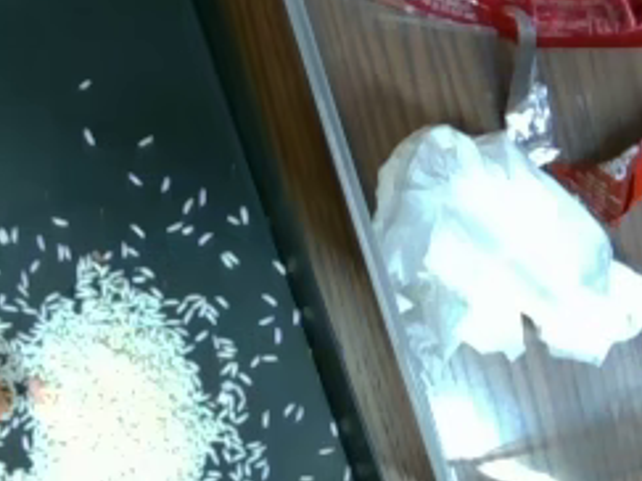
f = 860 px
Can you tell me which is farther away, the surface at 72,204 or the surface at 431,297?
surface at 72,204

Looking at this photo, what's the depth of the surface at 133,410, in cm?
34

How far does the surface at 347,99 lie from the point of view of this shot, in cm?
34

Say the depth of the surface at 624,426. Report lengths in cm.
35

